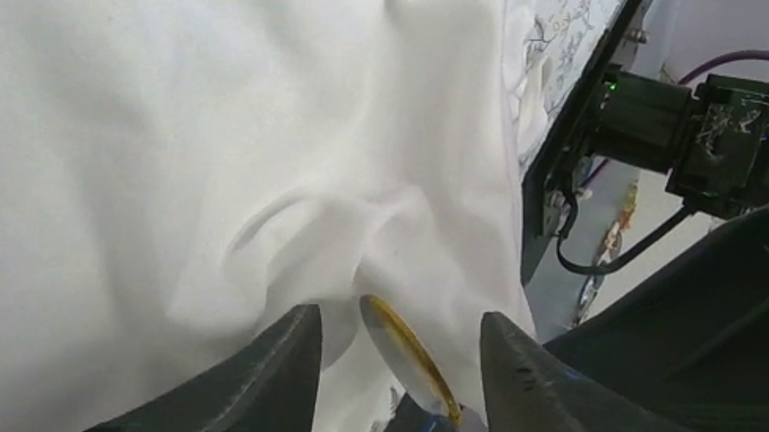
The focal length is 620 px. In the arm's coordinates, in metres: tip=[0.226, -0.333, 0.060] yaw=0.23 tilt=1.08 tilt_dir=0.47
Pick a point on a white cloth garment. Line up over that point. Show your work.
White cloth garment: at (218, 90)
Where the gripper would land: (302, 283)
Gap right in the picture ≈ -0.009 m
Gap up in the picture ≈ 0.054 m
Picture right, in the arm's axes = (cos(yaw), sin(yaw)) = (cos(0.23), sin(0.23)) = (0.974, 0.228)
Picture up, in the arm's axes = (-sin(yaw), cos(yaw)) = (-0.228, 0.974)
Move = gap right × picture right + gap up × picture up = -0.009 × (0.974, 0.228) + 0.054 × (-0.228, 0.974) = (-0.021, 0.051) m
Goal = tip + move = (0.226, -0.333) + (-0.021, 0.051) = (0.205, -0.282) m
Distance to move = √((-0.021)² + 0.051²) = 0.055 m
Lined up before moving (within 0.02 m)? 0.055 ≥ 0.02, so no
